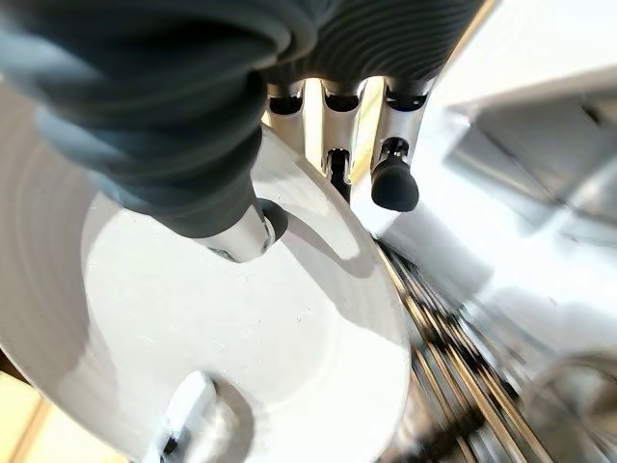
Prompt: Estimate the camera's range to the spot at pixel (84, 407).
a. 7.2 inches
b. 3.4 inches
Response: a.

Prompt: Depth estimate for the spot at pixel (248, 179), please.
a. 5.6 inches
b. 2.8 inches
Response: b.

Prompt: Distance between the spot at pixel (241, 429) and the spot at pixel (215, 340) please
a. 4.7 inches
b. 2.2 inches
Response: b.

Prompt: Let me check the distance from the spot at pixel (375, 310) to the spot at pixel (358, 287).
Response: 0.4 inches

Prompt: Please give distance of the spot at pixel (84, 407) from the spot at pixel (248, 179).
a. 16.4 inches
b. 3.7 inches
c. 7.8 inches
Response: c.

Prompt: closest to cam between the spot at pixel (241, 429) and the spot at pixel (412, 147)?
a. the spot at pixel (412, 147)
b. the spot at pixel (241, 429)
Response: a.

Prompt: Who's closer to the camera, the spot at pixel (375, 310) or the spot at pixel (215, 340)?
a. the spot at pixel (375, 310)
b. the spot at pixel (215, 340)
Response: a.

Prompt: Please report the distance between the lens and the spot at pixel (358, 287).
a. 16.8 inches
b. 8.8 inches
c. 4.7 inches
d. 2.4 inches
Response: c.

